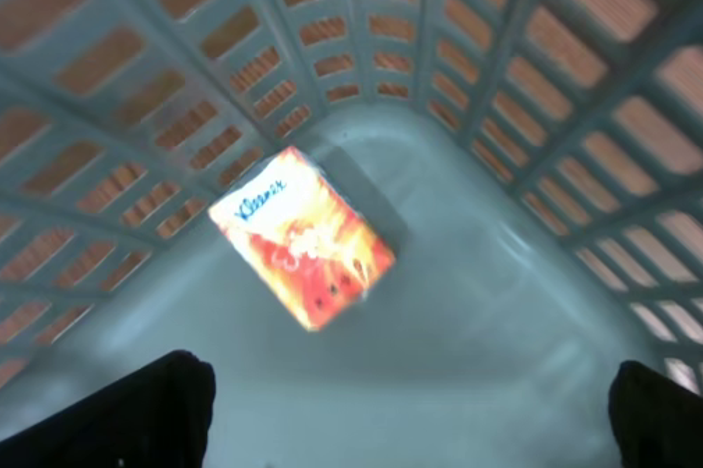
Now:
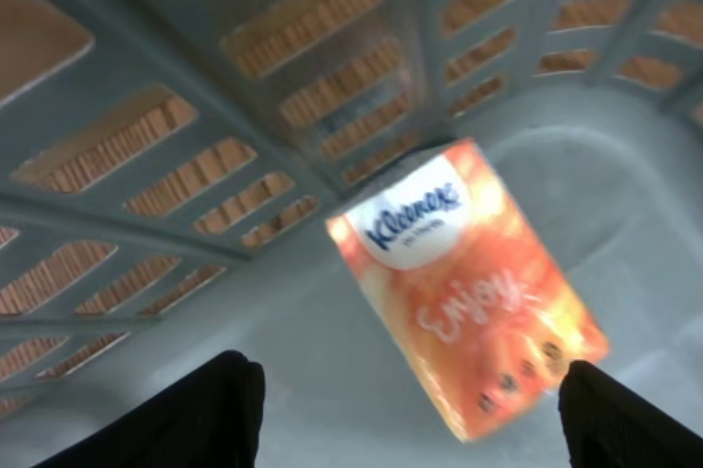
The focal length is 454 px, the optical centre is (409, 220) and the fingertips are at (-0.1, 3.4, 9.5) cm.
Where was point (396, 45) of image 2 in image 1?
[209, 102]
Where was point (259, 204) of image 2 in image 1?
[161, 203]
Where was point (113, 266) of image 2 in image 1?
[73, 247]
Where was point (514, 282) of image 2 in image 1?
[329, 228]
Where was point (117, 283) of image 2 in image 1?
[78, 261]
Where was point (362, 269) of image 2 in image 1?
[234, 235]
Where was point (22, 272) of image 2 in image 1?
[20, 250]
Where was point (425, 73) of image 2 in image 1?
[241, 113]
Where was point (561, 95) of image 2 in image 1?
[355, 112]
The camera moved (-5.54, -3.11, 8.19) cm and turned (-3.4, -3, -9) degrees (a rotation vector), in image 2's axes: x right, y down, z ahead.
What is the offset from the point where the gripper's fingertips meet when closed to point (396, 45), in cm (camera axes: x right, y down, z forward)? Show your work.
Match in image 1: (209, 102)
Lens distortion: small
Without the rotation = (209, 102) rotated by (3.4, 3, 9) degrees = (256, 47)
Parallax in x = 256 − 396 = -140 px
Pixels from centre = 256 − 409 = -153 px
Depth = (focal length × move right − pixels from centre × move ahead) ÷ parallax = (454 × (-5.54) − (-153) × 8.19) ÷ (-140) = (-2515.16 − (-1253.07)) ÷ (-140) = -1262.09 ÷ (-140) = 9.0 cm
Right of the camera = (x − centre x) × depth ÷ focal length = (396 − 409) × 9.0 ÷ 454 = -0.3 cm
Down from the camera = (y − centre y) × depth ÷ focal length = (45 − 220) × 9.0 ÷ 454 = -3.5 cm
From the fingertips = (right, down, depth) − fingertips = (-0.3, -3.5, 9.0) − (-0.1, 3.4, 9.5) = (-0.2, -6.9, -0.5) cm
Would closing now pinch that exact spot? no
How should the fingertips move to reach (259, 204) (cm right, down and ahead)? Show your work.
Match in image 1: (161, 203)
Lens distortion: small
Without the rotation = (161, 203) rotated by (3.4, 3, 9) degrees = (197, 141)
Parallax in y = 141 − 204 = -63 px
Pixels from centre = 141 − 220 = -79 px
Depth = (focal length × move down − pixels from centre × move ahead) ÷ parallax = (454 × (-3.11) − (-79) × 8.19) ÷ (-63) = (-1411.94 − (-647.01)) ÷ (-63) = -764.93 ÷ (-63) = 12.1 cm
Right of the camera = (x − centre x) × depth ÷ focal length = (259 − 409) × 12.1 ÷ 454 = -4.0 cm
Down from the camera = (y − centre y) × depth ÷ focal length = (204 − 220) × 12.1 ÷ 454 = -0.4 cm
From the fingertips = (right, down, depth) − fingertips = (-4.0, -0.4, 12.1) − (-0.1, 3.4, 9.5) = (-3.9, -3.8, 2.6) cm
Would closing now pinch that exact spot? no
